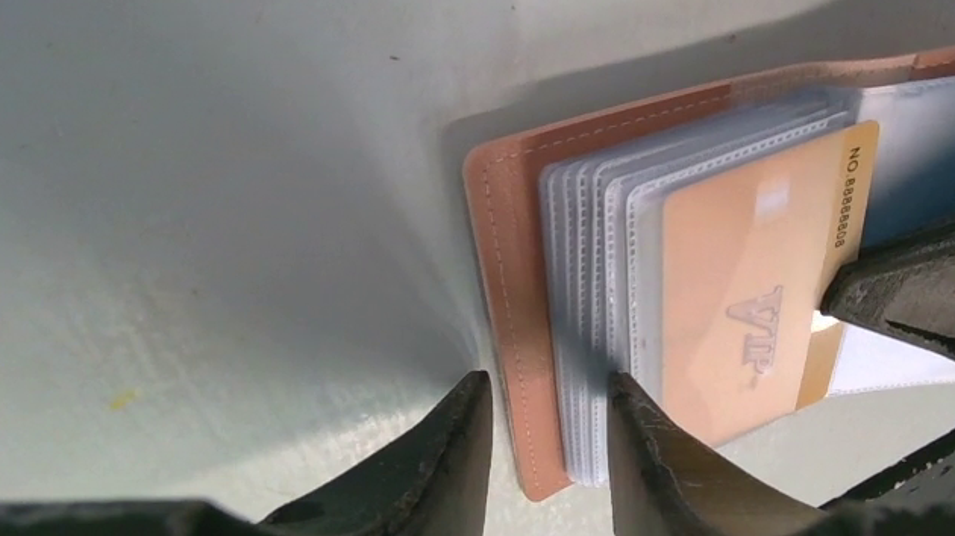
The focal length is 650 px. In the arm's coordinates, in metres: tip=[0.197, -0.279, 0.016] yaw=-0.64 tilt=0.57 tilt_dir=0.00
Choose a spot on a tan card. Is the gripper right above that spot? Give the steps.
Tan card: at (734, 291)
Spot straight below the gripper: (534, 371)
Offset right in the picture ≈ 0.041 m
Offset up in the picture ≈ 0.020 m
Picture right, in the arm's axes = (cos(yaw), sin(yaw)) = (cos(-0.64), sin(-0.64)) = (0.802, -0.597)
Picture up, in the arm's axes = (-sin(yaw), cos(yaw)) = (0.597, 0.802)
Move = offset right * picture right + offset up * picture up = 0.041 * (0.802, -0.597) + 0.020 * (0.597, 0.802) = (0.045, -0.008) m
New position = tip + move = (0.197, -0.279) + (0.045, -0.008) = (0.242, -0.287) m
Distance to move = sqrt(0.045^2 + (-0.008)^2) = 0.046 m
Lined up (within 0.02 m)? 0.046 >= 0.02, so no
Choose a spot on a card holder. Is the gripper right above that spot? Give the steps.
Card holder: at (491, 230)
Spot straight below the gripper: (534, 371)
Offset right in the picture ≈ -0.008 m
Offset up in the picture ≈ 0.038 m
Picture right, in the arm's axes = (cos(yaw), sin(yaw)) = (cos(-0.64), sin(-0.64)) = (0.802, -0.597)
Picture up, in the arm's axes = (-sin(yaw), cos(yaw)) = (0.597, 0.802)
Move = offset right * picture right + offset up * picture up = -0.008 * (0.802, -0.597) + 0.038 * (0.597, 0.802) = (0.016, 0.035) m
New position = tip + move = (0.197, -0.279) + (0.016, 0.035) = (0.213, -0.244) m
Distance to move = sqrt(0.016^2 + 0.035^2) = 0.038 m
Lined up (within 0.02 m)? 0.038 >= 0.02, so no
